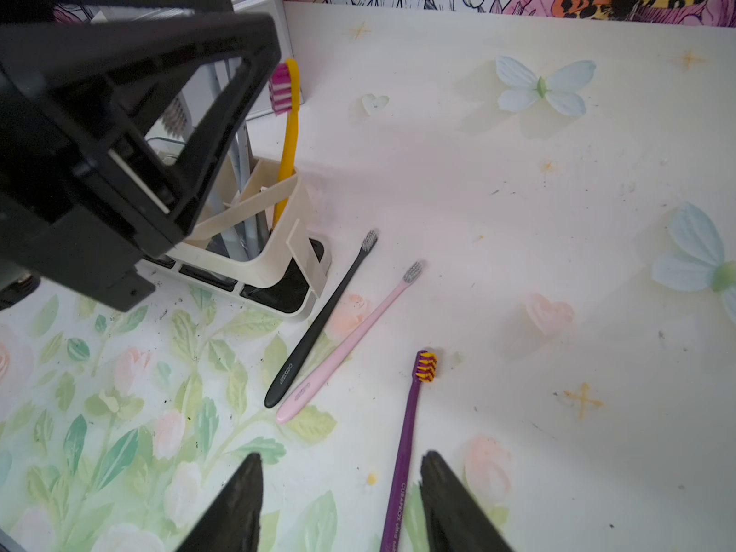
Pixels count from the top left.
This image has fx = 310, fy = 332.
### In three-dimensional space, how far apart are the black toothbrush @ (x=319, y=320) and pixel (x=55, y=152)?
About 22.7 cm

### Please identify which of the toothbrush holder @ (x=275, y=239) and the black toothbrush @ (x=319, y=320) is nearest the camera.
The toothbrush holder

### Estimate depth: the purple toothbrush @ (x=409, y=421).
About 25.4 cm

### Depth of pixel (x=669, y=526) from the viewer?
About 22.2 cm

